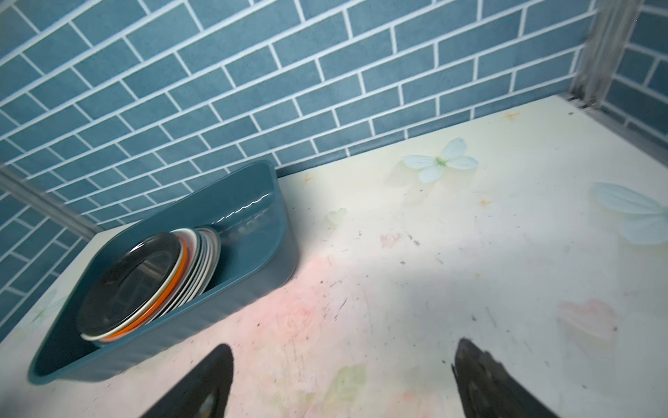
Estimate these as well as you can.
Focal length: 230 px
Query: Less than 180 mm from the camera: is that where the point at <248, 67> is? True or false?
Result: False
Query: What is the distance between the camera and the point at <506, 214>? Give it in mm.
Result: Around 292 mm
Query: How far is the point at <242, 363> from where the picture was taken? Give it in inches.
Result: Around 11.0 in
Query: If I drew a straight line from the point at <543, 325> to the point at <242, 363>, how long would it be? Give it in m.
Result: Around 0.315 m
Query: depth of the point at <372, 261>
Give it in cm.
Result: Around 30.9 cm
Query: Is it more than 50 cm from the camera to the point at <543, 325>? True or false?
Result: False
